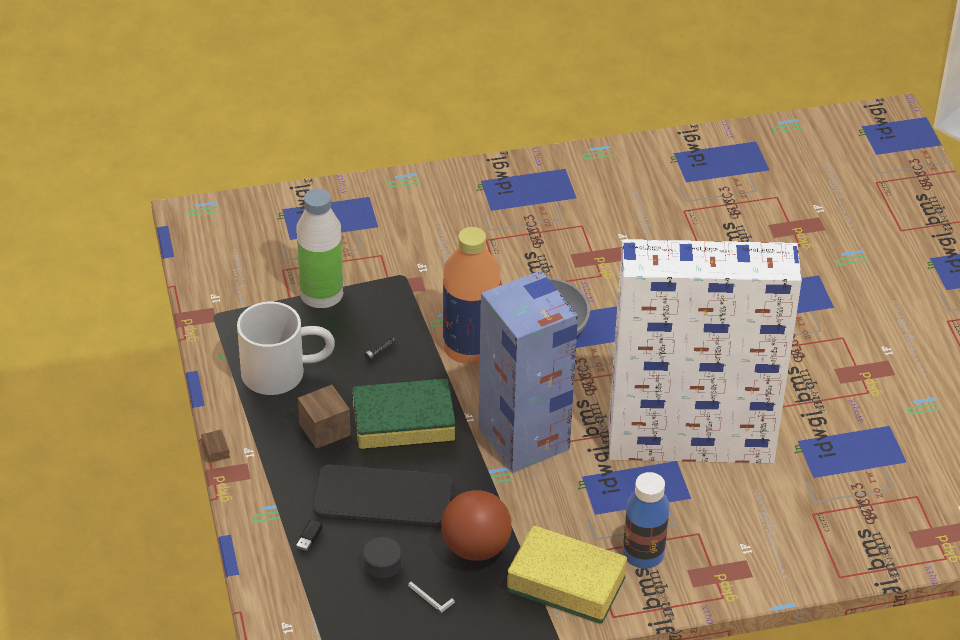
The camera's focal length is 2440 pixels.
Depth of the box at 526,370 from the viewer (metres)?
Close to 2.6 meters.
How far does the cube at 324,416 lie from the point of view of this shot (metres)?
The depth is 2.7 meters.
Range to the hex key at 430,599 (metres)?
About 2.5 meters.
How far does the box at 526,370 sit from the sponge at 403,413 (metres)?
Somewhere around 0.2 meters.
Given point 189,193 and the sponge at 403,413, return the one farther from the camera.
Point 189,193 is further.
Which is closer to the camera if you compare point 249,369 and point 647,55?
Point 249,369.
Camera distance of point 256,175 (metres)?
Looks like 4.1 meters.
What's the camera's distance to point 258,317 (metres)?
It's roughly 2.7 meters from the lens.
